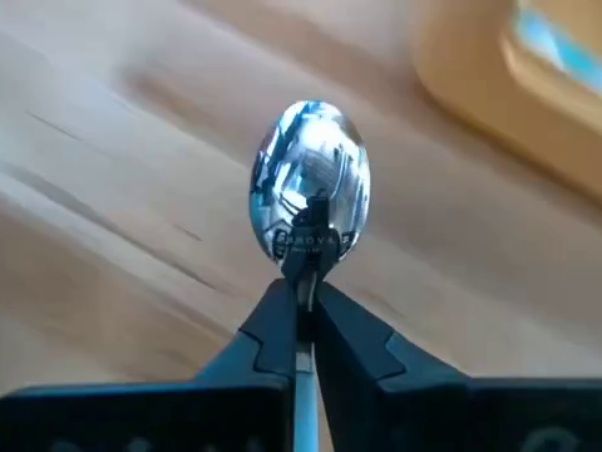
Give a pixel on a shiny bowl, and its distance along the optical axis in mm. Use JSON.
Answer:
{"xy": [311, 182], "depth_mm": 99}

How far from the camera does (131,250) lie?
146mm

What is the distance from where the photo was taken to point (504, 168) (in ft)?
0.52

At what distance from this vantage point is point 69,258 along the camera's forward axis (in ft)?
0.47

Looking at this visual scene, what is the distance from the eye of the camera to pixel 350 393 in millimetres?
70

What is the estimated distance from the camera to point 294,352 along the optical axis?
0.221 feet

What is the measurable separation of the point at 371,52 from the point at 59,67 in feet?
0.39

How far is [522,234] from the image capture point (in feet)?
0.52

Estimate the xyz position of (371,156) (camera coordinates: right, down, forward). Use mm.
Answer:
(26, -26, 156)

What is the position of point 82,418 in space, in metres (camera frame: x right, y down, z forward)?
(-0.018, 0.016, 0.033)

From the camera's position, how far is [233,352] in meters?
0.07

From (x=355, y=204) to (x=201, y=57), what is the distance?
9.3cm

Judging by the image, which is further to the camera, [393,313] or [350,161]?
[393,313]

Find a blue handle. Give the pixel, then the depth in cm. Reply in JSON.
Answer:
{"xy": [567, 50], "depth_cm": 16.2}

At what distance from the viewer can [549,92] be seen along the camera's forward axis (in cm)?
15.9

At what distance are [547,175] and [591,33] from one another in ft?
0.19

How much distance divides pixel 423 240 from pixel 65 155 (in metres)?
0.14
